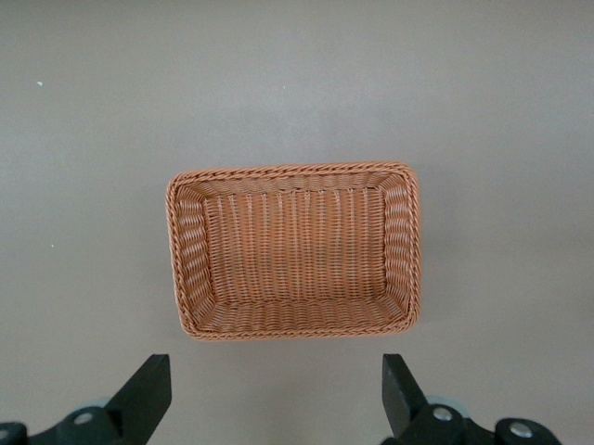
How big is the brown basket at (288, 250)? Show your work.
True size ≈ 33.7 cm
Edges: (172, 255), (418, 246)
Size in pixels = √((418 − 172)² + (255 − 246)²) = 246 px
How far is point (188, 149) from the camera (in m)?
0.535
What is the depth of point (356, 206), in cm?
54.3
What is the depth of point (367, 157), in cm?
53.5
